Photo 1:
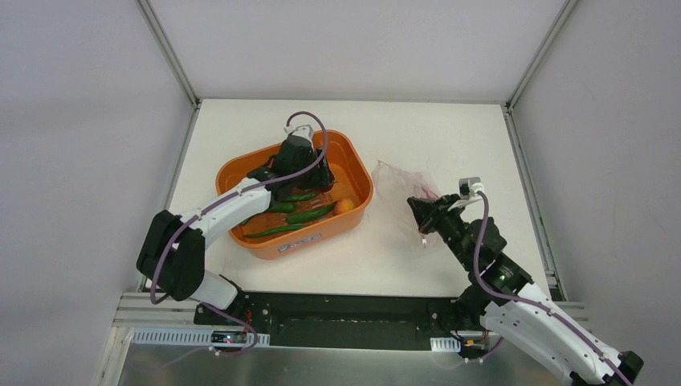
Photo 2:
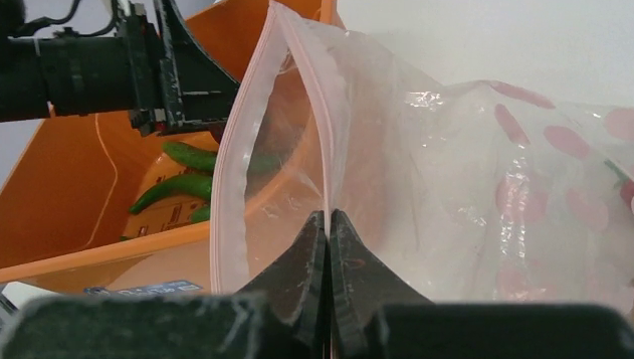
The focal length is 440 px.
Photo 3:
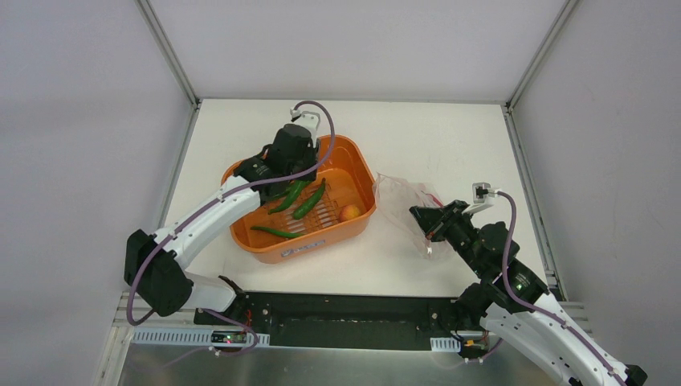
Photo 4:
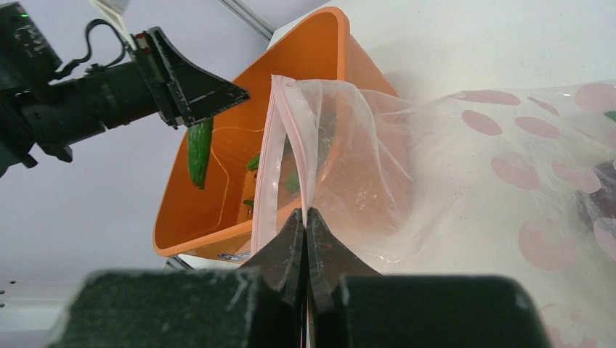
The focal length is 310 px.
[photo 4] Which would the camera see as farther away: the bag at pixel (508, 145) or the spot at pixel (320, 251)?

bag at pixel (508, 145)

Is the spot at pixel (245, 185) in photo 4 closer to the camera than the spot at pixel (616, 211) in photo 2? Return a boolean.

False

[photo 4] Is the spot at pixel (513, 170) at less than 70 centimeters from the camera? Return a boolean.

True

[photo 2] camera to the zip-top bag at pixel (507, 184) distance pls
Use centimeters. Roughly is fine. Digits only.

35

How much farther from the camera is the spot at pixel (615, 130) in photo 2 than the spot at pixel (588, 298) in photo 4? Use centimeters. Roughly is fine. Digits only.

11

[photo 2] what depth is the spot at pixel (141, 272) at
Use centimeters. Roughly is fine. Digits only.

33

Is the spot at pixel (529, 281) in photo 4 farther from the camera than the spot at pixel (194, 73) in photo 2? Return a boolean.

False

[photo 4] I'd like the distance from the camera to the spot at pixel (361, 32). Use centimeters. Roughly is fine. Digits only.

62

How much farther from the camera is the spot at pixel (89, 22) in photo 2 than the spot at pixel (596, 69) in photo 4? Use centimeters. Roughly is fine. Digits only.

43

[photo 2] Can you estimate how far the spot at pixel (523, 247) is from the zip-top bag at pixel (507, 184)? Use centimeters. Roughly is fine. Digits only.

5

